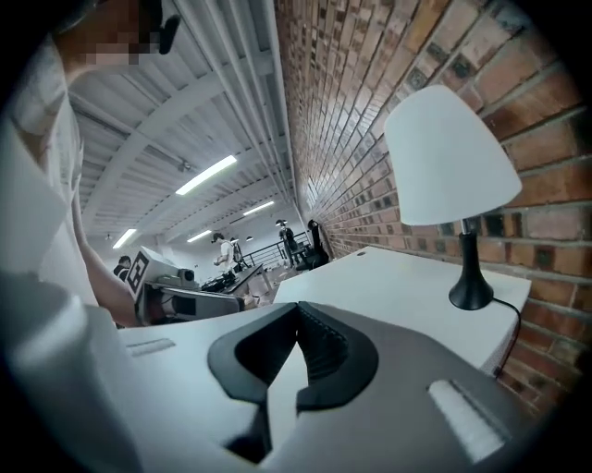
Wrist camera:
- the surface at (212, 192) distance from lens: 321.6 cm.
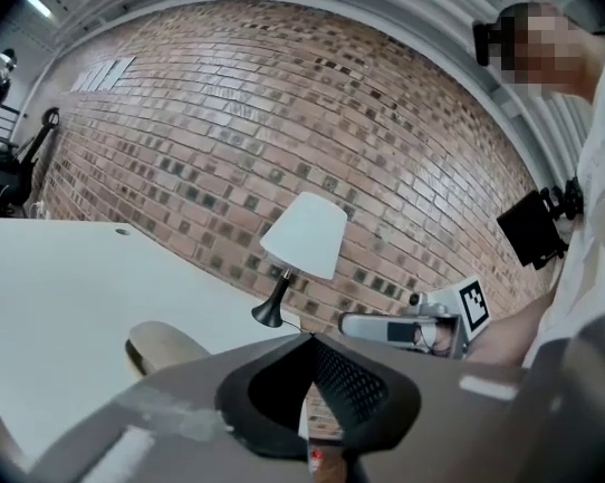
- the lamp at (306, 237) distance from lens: 38.5 cm.
